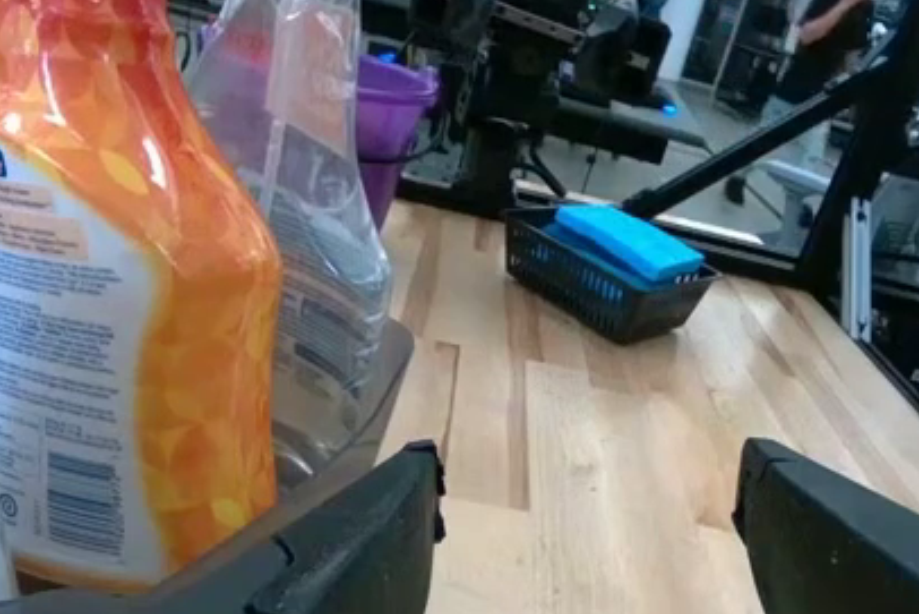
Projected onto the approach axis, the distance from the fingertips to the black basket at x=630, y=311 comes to 410 mm.
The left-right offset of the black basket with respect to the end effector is 61 mm to the right.
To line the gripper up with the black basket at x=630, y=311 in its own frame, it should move 61 mm to the right and 104 mm down.
